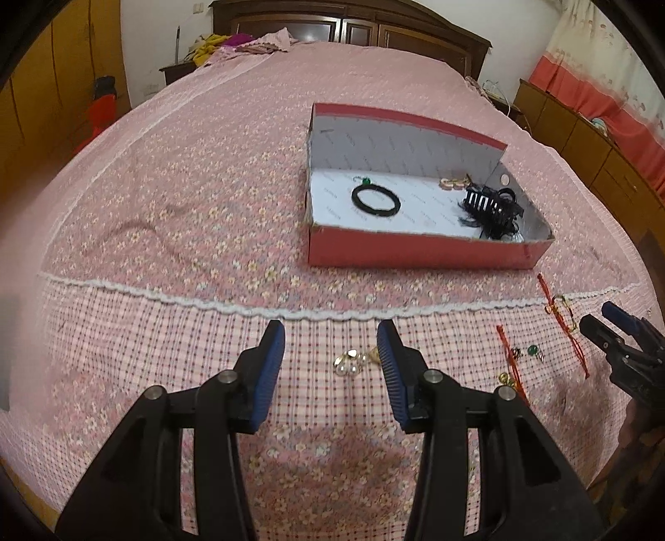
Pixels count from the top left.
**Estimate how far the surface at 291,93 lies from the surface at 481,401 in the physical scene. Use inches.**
In the real scene, the surface at 481,401 and the surface at 291,93 are separated by 25.8 in, point to point.

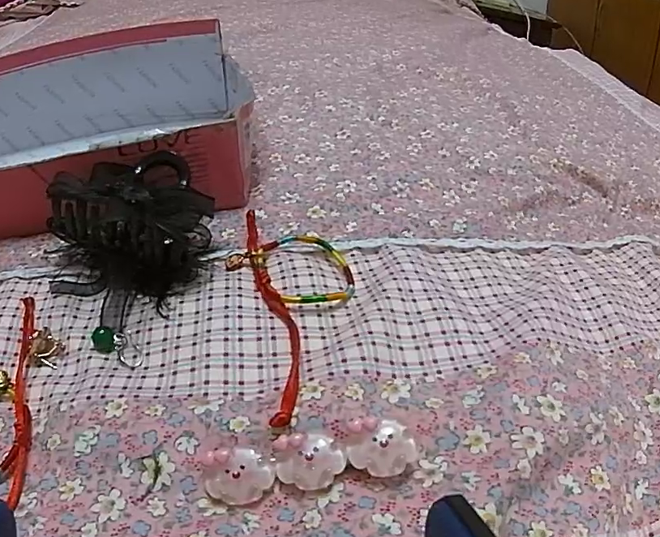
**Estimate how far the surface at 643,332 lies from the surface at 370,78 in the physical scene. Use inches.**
In the real scene, the surface at 370,78 and the surface at 643,332 are separated by 14.4 in, point to point.

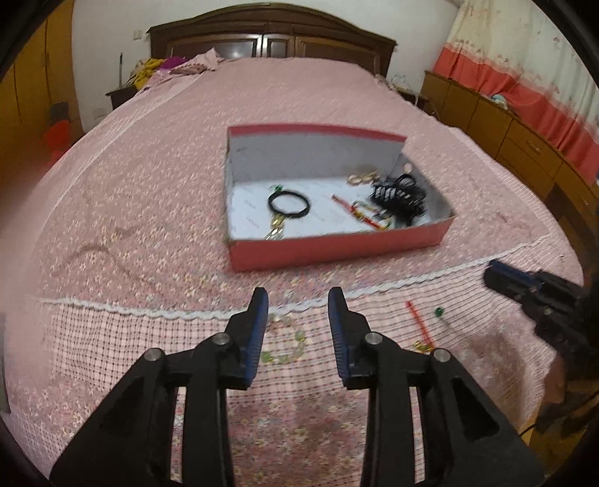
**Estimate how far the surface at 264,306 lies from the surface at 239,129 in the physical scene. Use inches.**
In the real scene, the surface at 239,129 and the surface at 264,306 are separated by 9.3 in, point to point.

